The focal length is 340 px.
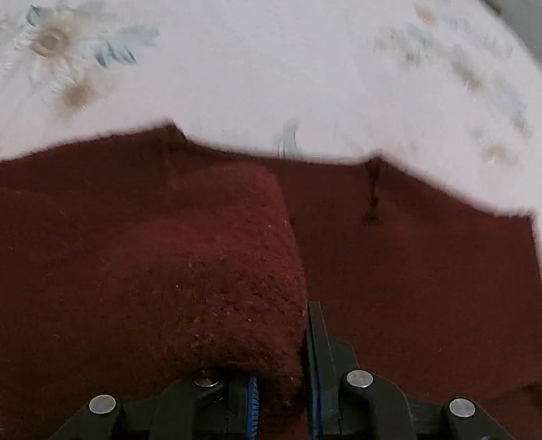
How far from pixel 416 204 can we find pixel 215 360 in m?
0.227

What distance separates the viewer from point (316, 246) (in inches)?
8.41

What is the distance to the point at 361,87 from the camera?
330 millimetres

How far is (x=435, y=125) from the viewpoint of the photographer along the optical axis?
0.331 meters

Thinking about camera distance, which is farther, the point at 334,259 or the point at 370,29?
the point at 370,29

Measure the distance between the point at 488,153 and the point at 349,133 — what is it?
187mm

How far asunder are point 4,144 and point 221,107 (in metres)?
0.191

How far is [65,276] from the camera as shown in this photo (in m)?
0.164

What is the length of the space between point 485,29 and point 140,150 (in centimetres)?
77.9

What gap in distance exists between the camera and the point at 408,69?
1.221 feet

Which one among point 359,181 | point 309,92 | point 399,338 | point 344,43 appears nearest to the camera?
point 399,338

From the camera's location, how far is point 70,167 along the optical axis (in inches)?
7.93

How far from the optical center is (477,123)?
356 mm

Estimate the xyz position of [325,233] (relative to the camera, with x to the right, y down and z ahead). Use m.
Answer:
(0.036, 0.009, 0.221)

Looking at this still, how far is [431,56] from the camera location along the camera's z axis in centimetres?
40.9

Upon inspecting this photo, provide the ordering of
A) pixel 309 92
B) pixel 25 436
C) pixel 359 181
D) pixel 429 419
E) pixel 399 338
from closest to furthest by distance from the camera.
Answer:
pixel 429 419 → pixel 25 436 → pixel 399 338 → pixel 359 181 → pixel 309 92

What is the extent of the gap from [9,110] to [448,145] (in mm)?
431

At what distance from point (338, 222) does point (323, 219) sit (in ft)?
0.034

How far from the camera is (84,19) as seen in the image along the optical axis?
30.3cm

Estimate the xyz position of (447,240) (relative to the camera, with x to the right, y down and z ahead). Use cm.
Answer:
(13.8, 1.6, 24.1)

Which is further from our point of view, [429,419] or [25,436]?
[25,436]

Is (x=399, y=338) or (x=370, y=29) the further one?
(x=370, y=29)

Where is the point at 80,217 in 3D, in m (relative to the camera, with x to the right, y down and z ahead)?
(-0.115, -0.002, 0.183)
